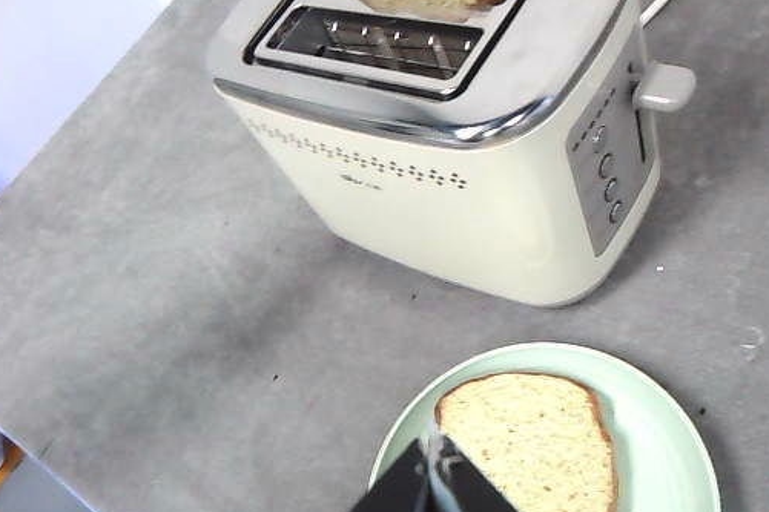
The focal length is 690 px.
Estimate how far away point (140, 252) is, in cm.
65.8
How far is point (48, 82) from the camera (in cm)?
135.4
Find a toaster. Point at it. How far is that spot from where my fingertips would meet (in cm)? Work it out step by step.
Where the fingertips would meet: at (432, 456), depth ≈ 13.4 cm
Toaster: at (476, 144), depth ≈ 33.1 cm
Ahead = object depth − fingertip depth = 33.1 − 13.4 = 19.7 cm
Right of the fingertips ≈ 2.1 cm
Down from the fingertips ≈ -11.1 cm
Straight-line distance = √(ahead² + right² + down²) = √(19.7² + 2.1² + (-11.1)²) = 22.7 cm
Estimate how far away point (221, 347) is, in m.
0.563
